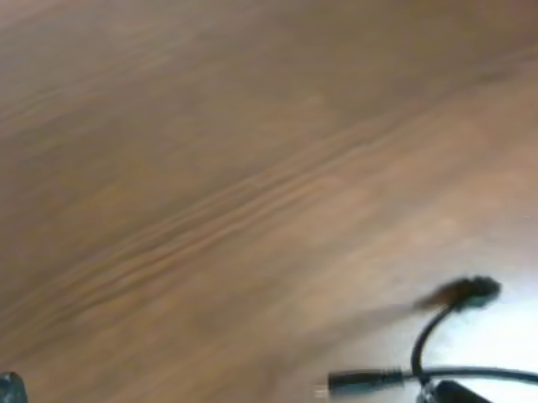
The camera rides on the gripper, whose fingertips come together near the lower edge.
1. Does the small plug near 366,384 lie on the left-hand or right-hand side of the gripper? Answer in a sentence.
Compared with the jaws, the small plug near 366,384 is off to the right.
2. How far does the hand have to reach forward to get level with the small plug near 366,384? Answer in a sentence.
The forward offset of the small plug near 366,384 from the gripper's fingertips along the gripper's pointing direction is 17.1 cm.
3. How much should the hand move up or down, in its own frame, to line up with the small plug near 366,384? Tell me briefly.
Go 15.9 cm down.
